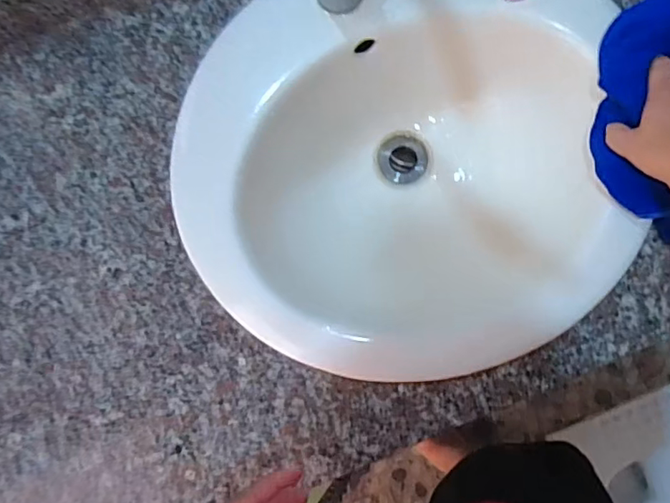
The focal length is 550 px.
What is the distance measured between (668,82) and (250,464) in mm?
504

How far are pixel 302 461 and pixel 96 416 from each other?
197 millimetres

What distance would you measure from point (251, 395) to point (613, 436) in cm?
79.4

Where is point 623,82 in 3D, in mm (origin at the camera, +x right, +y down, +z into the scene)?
(257, -150, 467)

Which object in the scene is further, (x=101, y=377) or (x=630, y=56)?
(x=101, y=377)

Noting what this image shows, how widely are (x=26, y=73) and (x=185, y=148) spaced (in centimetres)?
18.6

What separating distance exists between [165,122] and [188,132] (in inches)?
0.99

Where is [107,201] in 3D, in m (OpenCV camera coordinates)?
(-0.223, -0.050, 0.560)

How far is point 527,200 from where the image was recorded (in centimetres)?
60.1

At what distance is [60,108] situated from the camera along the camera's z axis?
0.575m

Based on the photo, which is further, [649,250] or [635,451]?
[635,451]

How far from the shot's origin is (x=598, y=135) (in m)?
0.507

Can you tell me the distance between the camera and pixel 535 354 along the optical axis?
0.505 m

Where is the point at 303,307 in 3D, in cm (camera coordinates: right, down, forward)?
(-3.0, 5.5, 55.0)

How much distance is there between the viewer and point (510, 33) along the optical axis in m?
0.565

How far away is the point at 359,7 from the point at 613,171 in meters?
0.293

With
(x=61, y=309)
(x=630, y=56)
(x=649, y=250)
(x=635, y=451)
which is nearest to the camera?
(x=630, y=56)

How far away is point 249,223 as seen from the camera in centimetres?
53.5

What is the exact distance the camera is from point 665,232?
0.506 m

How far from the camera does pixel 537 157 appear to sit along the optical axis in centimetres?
58.9

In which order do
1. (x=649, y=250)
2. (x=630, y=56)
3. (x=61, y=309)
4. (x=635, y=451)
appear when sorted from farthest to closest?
1. (x=635, y=451)
2. (x=61, y=309)
3. (x=649, y=250)
4. (x=630, y=56)

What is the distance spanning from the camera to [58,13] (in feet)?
1.865

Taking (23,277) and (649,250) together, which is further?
(23,277)
